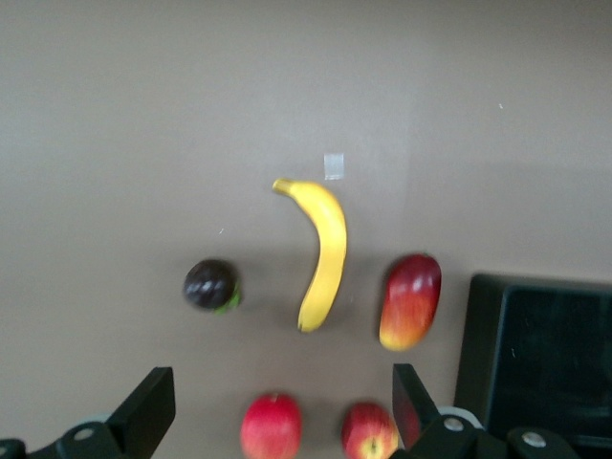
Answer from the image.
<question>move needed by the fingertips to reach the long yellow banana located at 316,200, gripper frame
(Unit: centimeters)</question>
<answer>right 1.8 cm, then up 7.7 cm, then forward 27.6 cm</answer>
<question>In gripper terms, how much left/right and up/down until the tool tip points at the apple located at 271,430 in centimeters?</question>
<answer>left 3.5 cm, then down 19.5 cm</answer>
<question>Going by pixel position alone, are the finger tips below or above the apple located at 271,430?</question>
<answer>above</answer>
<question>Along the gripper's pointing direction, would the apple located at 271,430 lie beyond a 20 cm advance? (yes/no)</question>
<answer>yes</answer>
